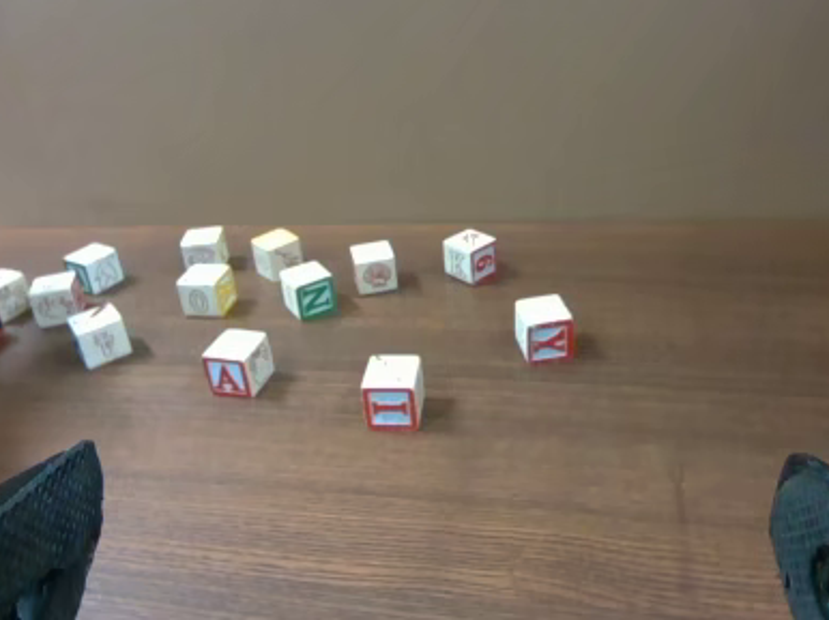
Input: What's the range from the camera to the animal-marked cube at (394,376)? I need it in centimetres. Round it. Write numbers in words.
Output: Thirty-eight centimetres.
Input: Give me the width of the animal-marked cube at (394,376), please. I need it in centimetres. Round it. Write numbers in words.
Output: Three centimetres.
